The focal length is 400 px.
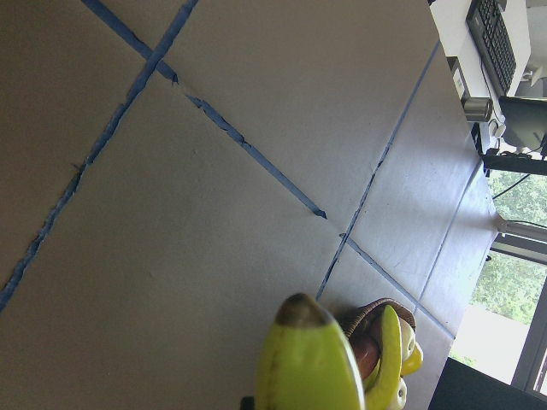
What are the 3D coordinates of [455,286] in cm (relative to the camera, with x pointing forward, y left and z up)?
(107.6, -49.1, -21.5)

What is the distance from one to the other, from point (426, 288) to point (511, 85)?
87.7 centimetres

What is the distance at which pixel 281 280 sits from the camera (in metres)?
0.53

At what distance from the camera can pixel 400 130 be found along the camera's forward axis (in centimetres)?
66.9

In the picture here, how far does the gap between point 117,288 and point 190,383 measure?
0.16 metres

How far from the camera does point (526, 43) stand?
1.40 metres

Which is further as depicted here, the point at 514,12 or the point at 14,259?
the point at 514,12

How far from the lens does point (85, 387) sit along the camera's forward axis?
354 millimetres

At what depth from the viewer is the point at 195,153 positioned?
385mm

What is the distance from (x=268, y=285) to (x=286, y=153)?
0.17 metres

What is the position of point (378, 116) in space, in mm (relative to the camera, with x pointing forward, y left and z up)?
(610, -160, 139)

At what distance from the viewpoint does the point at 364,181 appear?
24.49 inches

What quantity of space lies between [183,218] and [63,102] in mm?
148

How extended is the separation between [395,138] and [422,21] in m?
0.19

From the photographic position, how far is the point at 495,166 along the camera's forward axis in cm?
112.8

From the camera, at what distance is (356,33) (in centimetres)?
52.7

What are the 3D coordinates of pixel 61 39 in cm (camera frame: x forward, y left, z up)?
(28.3, 15.2, 12.0)

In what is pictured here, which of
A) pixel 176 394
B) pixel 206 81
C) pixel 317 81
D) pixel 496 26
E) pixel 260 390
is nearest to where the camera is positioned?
pixel 260 390

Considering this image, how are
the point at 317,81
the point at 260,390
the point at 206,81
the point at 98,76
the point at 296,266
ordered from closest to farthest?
the point at 260,390 < the point at 98,76 < the point at 206,81 < the point at 317,81 < the point at 296,266

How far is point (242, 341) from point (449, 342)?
34.67 inches

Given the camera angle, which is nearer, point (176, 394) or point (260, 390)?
point (260, 390)

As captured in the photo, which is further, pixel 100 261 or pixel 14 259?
pixel 100 261

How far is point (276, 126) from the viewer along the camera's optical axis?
17.99 inches
